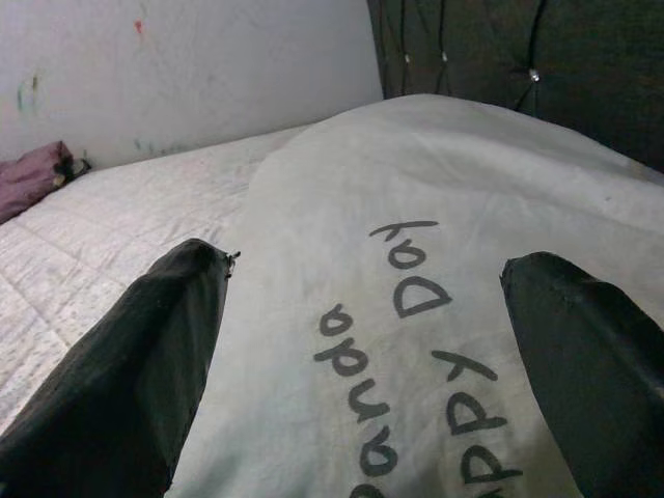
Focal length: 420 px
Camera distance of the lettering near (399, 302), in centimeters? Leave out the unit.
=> 18.2
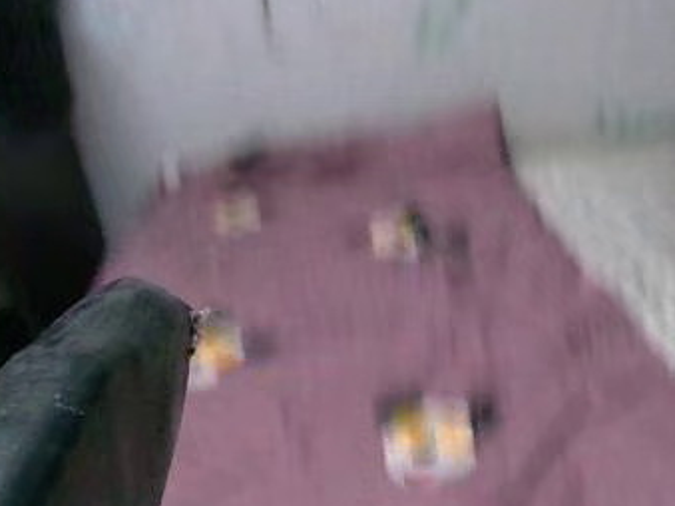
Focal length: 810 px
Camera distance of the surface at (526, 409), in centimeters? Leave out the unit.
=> 72.2
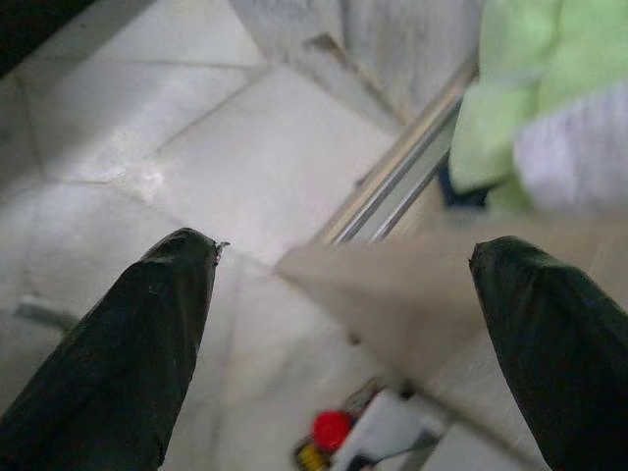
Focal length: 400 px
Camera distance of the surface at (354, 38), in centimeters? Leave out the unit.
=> 67.7
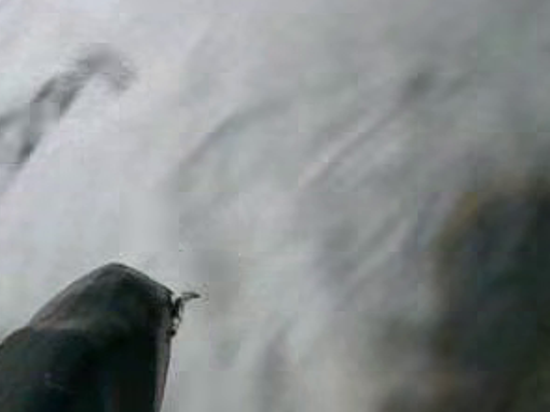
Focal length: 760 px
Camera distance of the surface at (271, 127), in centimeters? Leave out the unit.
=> 27.5
